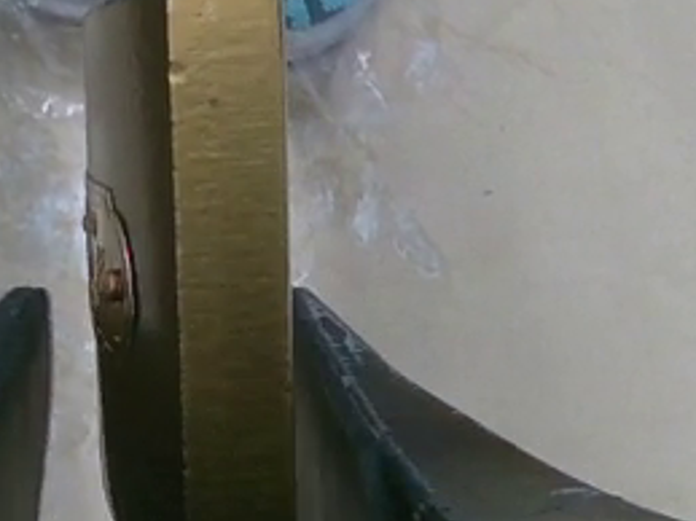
> What's the distance to the surface at <205, 288> from the camera position in cm? A rough figure will do.
8 cm.
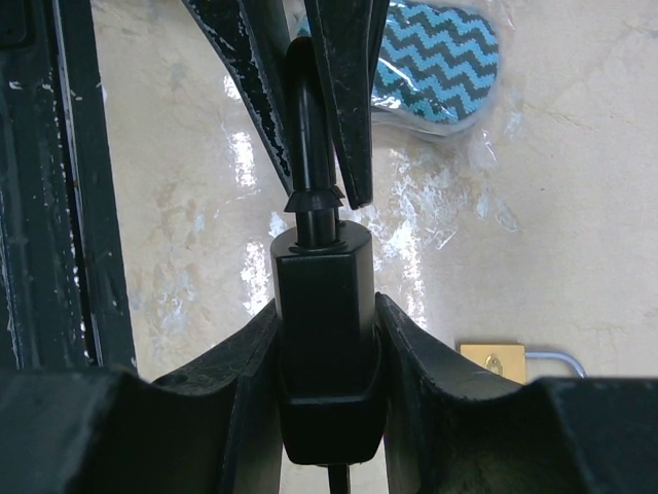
> What's the distance to the surface at <137, 310> from the camera position in cm? A rough figure will do.
35 cm.
